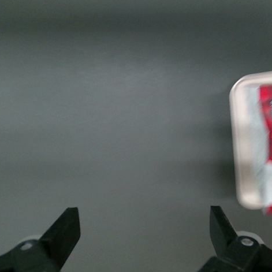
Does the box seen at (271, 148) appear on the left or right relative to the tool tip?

The box seen at (271, 148)? right.

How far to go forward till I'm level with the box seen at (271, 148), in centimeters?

Approx. 19.2 cm.

